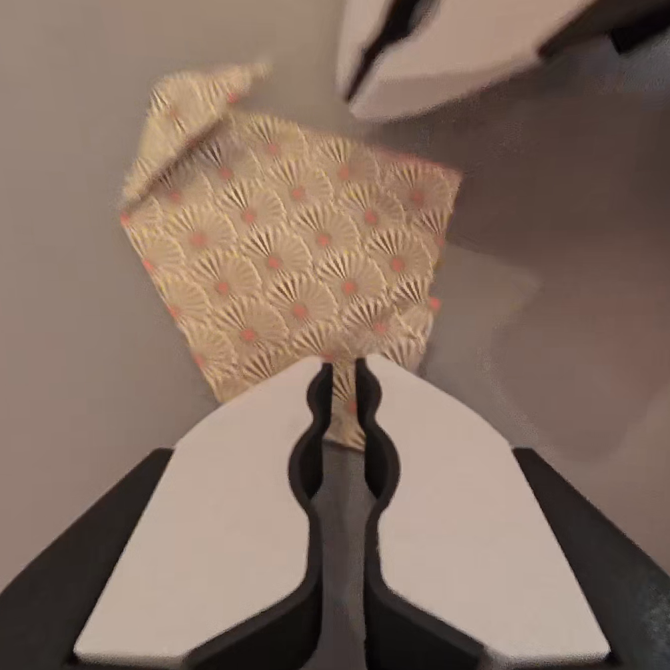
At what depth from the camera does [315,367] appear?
119 millimetres

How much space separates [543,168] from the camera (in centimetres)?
19.7

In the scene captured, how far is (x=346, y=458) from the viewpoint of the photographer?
16.5 cm

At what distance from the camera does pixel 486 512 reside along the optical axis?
0.258 ft

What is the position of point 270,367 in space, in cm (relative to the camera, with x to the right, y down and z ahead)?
(-2.0, 1.2, 17.3)

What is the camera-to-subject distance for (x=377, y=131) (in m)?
0.198

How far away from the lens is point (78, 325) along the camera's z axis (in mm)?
175

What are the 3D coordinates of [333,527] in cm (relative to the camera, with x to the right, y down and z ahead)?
(0.0, 6.0, 15.9)

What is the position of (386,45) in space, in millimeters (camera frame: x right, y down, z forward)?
(14, -78, 160)

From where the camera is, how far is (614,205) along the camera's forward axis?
193 millimetres

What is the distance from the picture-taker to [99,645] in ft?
0.197

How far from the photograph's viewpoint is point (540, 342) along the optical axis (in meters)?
0.178
